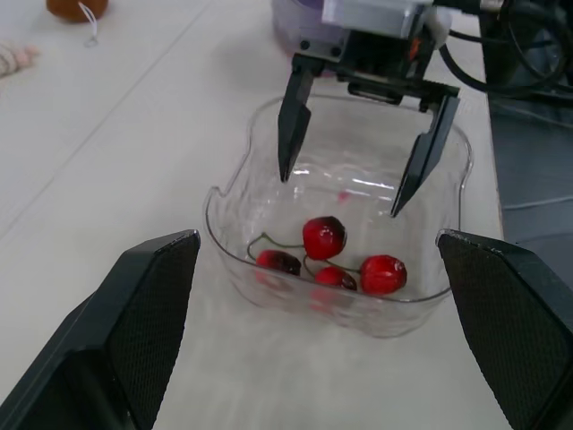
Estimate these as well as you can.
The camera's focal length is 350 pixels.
**Guess how far the spot at pixel x=520, y=303 is from the lens. Measure in inches. Reply in plain English.**
About 2.6 inches.

**What's the depth to the spot at pixel x=315, y=321, in inches? Reply in plain English.**
About 9.2 inches from the camera.

**how far away is the spot at pixel x=411, y=181 from the camera in this shot
Measure in inches. Reply in plain English.**
It's 8.8 inches away.

